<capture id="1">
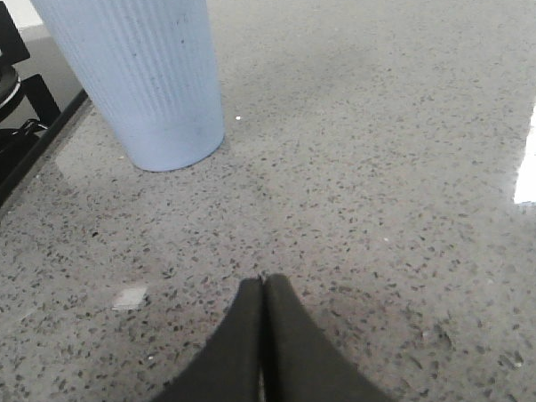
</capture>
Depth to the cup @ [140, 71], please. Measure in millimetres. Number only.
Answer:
184
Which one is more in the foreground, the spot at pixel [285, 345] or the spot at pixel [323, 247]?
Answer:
spot at pixel [285, 345]
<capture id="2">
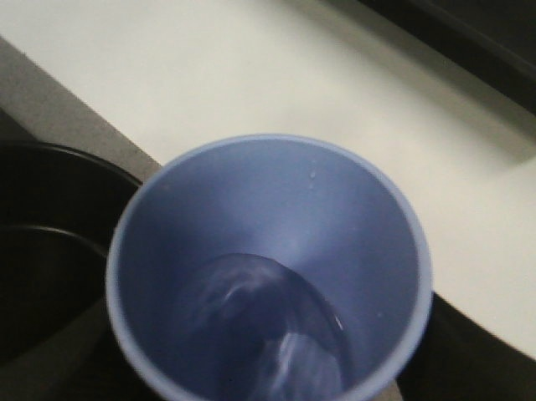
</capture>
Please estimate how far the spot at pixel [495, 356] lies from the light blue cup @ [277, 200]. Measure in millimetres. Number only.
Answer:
76
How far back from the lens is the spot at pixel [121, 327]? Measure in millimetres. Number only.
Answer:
85
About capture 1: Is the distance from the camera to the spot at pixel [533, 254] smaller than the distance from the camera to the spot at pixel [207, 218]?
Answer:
yes
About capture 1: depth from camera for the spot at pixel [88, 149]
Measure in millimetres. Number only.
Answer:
269
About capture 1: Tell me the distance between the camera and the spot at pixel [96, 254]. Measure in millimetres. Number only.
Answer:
192
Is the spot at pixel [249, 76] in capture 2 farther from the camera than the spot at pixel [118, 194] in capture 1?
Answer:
yes
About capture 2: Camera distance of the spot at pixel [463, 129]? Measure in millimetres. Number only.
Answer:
352
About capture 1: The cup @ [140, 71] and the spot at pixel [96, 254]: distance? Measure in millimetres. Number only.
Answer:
81
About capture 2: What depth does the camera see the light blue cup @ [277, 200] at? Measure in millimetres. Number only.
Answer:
134
